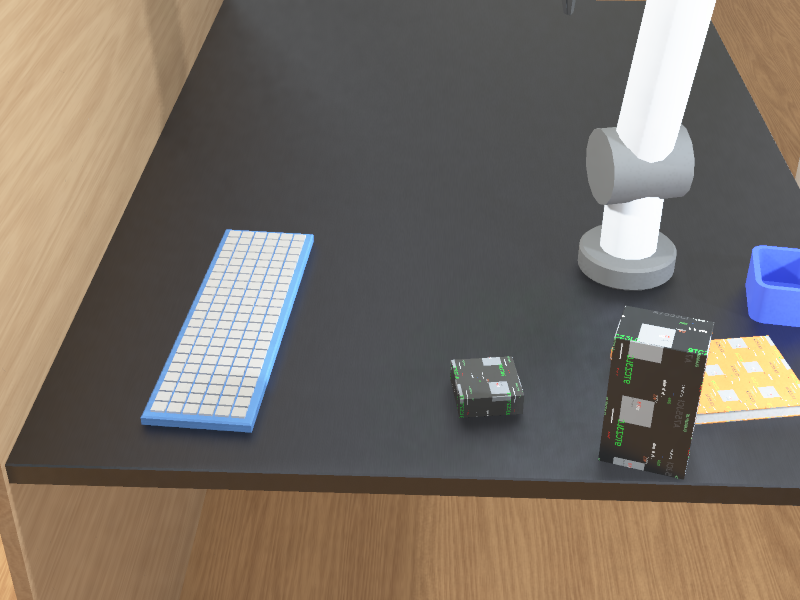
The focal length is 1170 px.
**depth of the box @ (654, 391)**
About 4.1 ft

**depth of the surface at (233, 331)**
About 4.9 ft

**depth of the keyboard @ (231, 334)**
About 4.9 ft

